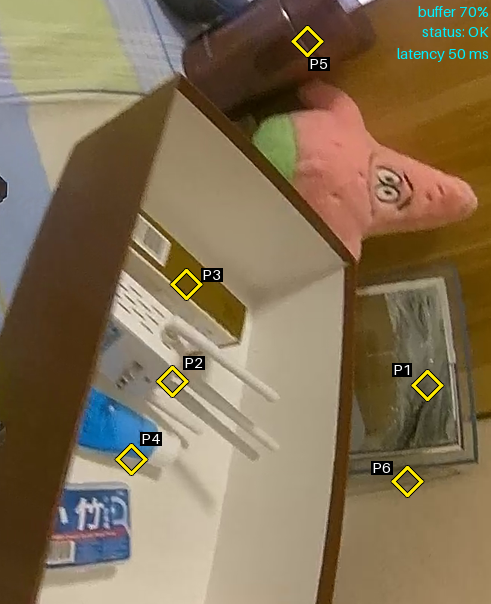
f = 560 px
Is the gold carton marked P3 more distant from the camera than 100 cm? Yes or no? no
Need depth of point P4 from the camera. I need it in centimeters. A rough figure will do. 39
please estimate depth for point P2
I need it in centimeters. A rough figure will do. 38
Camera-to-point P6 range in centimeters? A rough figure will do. 58
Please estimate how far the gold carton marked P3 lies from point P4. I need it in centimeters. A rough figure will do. 13
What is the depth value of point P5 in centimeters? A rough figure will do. 53
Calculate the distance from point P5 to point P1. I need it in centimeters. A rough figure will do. 37
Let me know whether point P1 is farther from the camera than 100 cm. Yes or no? no
